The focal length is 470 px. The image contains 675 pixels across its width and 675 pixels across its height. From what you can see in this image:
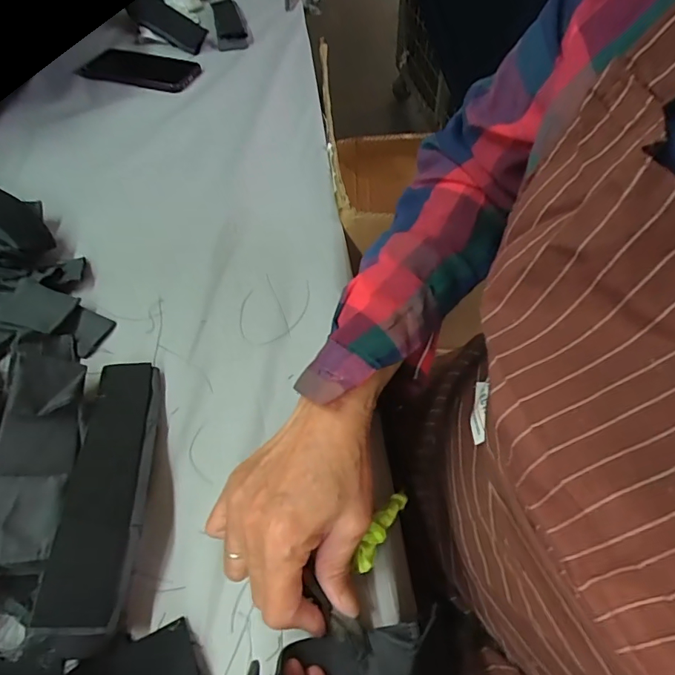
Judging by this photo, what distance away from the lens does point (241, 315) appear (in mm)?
425

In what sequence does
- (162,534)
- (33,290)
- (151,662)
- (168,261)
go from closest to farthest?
(151,662) → (162,534) → (33,290) → (168,261)

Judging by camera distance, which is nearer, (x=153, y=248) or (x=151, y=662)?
(x=151, y=662)

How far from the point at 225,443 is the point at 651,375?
0.917 feet

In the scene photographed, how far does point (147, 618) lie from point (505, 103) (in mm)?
377

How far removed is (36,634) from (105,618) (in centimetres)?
3.3

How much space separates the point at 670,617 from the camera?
15.3 cm

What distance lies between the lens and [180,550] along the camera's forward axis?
0.306m

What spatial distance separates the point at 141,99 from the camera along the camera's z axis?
62.3cm

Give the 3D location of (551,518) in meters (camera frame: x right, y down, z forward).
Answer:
(0.090, 0.076, 0.195)

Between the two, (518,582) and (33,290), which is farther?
(33,290)

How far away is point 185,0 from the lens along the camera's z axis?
29.64 inches

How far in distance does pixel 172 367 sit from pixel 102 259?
16.1cm

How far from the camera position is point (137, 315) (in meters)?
0.423

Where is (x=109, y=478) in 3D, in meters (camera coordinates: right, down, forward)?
(-0.151, 0.093, 0.310)

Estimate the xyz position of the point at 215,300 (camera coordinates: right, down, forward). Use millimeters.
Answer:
(-113, -34, 431)

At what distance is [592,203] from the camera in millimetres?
161

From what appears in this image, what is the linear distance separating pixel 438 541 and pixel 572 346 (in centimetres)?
25.5

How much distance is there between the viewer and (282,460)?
10.54 inches

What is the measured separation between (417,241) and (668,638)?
0.229 m

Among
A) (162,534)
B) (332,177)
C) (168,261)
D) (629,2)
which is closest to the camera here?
(629,2)

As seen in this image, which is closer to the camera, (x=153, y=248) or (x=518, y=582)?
(x=518, y=582)

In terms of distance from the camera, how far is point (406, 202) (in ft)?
1.088
